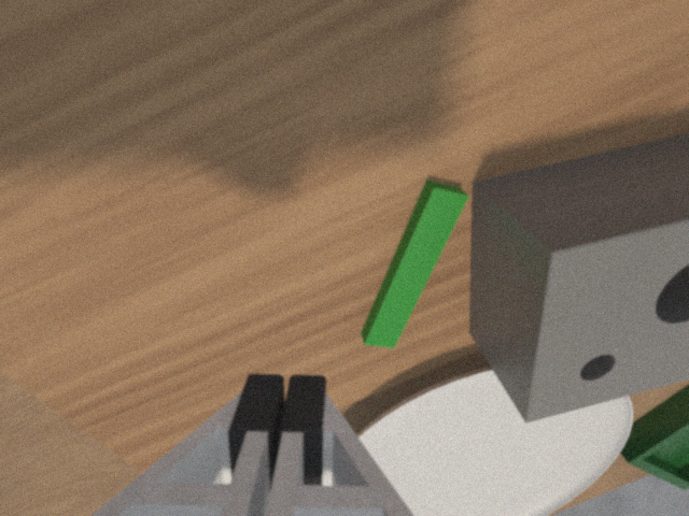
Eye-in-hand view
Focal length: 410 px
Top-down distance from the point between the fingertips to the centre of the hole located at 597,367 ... 12.1 cm
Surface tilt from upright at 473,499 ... 90°
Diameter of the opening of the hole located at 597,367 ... 1.4 cm
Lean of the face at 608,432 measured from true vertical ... 63°
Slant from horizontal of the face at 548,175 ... 90°
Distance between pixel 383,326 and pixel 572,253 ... 8.7 cm
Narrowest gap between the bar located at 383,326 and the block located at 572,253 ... 0.5 cm
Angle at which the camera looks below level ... 56°
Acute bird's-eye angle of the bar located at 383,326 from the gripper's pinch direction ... 74°
